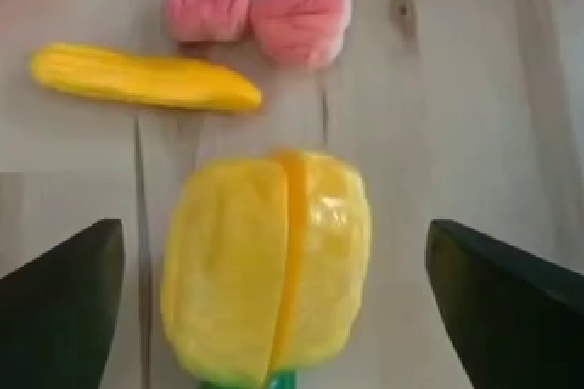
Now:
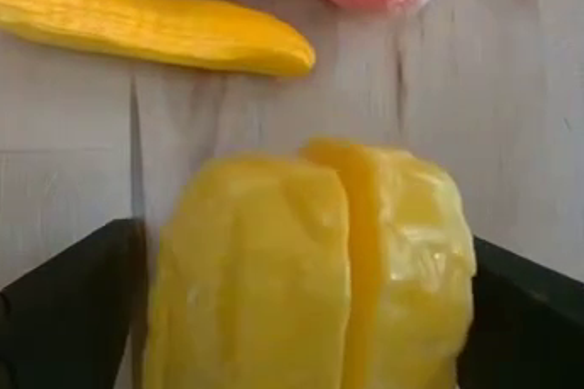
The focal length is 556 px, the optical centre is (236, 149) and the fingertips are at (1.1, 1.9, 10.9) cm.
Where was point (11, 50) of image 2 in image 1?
[48, 99]
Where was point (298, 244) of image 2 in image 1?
[258, 208]
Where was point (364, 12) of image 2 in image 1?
[293, 65]
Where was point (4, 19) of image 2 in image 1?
[43, 78]
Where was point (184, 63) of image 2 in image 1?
[170, 105]
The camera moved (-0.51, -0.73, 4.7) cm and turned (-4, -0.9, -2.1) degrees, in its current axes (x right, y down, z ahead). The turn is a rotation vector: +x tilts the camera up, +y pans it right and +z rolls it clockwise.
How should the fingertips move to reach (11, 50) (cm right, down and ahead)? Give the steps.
Match in image 1: (48, 99)
Lens distortion: small
Without the rotation = (48, 99) rotated by (4, 0.9, 2.1) degrees = (59, 53)
Parallax in x = 59 − 11 = 48 px
Pixels from centre = 59 − 236 = -177 px
Depth = (focal length × move right − pixels from centre × move ahead) / parallax = (556 × (-0.51) − (-177) × 4.7) / 48 = (-283.56 − (-831.9)) / 48 = 548.34 / 48 = 11.4 cm
Right of the camera = (x − centre x) × depth / focal length = (11 − 236) × 11.4 / 556 = -4.6 cm
Down from the camera = (y − centre y) × depth / focal length = (50 − 149) × 11.4 / 556 = -2.0 cm
Offset = (right, down, depth) − fingertips = (-4.6, -2.0, 11.4) − (1.1, 1.9, 10.9) = (-5.7, -3.9, 0.5) cm
Would the fingertips close on that exact spot? no
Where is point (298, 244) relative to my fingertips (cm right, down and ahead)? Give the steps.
Match in image 1: (258, 208)
Lens distortion: small
Without the rotation = (258, 208) rotated by (4, 0.9, 2.1) degrees = (265, 170)
Parallax in y = 170 − 244 = -74 px
Pixels from centre = 170 − 149 = 21 px
Depth = (focal length × move down − pixels from centre × move ahead) / parallax = (556 × (-0.73) − 21 × 4.7) / (-74) = (-405.88 − 98.7) / (-74) = -504.58 / (-74) = 6.8 cm
Right of the camera = (x − centre x) × depth / focal length = (298 − 236) × 6.8 / 556 = 0.8 cm
Down from the camera = (y − centre y) × depth / focal length = (244 − 149) × 6.8 / 556 = 1.2 cm
Offset = (right, down, depth) − fingertips = (0.8, 1.2, 6.8) − (1.1, 1.9, 10.9) = (-0.3, -0.7, -4.1) cm
Would the fingertips close on that exact spot? no
